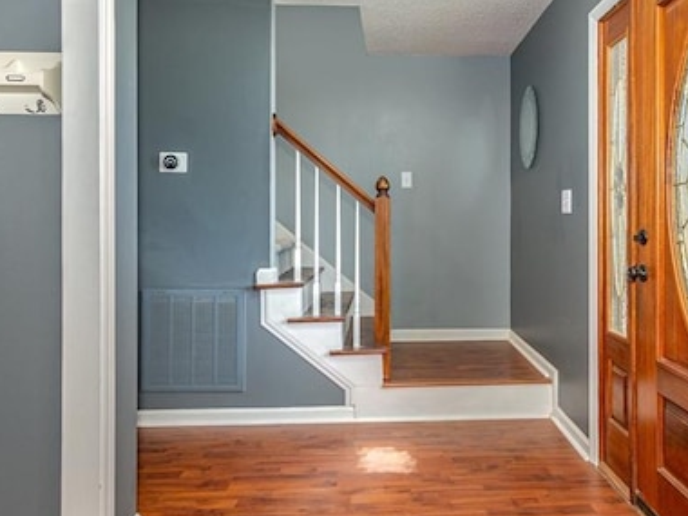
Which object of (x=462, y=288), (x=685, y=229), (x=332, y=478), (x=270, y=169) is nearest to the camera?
(x=685, y=229)

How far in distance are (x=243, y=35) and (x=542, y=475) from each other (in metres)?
2.78

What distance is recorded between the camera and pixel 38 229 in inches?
75.1

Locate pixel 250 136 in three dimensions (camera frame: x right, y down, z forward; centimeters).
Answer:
(-51, -69, 306)

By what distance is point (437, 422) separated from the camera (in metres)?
3.00

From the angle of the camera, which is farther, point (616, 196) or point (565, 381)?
point (565, 381)

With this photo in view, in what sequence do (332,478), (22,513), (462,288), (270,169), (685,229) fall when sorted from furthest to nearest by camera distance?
(462,288), (270,169), (332,478), (22,513), (685,229)

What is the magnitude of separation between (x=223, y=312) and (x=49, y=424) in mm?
1237

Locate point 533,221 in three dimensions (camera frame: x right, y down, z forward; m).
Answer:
(1.29, -0.25, 3.44)

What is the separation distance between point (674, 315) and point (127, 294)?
1.91 m

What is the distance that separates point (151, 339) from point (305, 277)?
37.0 inches

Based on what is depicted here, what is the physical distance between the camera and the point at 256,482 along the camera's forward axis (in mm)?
2417

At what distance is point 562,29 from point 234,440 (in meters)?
2.84

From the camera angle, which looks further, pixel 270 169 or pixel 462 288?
pixel 462 288

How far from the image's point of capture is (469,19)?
3325 mm

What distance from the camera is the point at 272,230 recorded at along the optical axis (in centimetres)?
313

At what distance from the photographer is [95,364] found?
5.89ft

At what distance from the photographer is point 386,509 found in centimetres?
212

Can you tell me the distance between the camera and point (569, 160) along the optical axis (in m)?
2.66

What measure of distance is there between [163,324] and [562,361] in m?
2.24

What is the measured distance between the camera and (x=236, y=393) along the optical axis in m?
3.13

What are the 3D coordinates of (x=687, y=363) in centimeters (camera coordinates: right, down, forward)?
(114, 35, 163)

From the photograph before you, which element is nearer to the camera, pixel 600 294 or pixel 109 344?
pixel 109 344
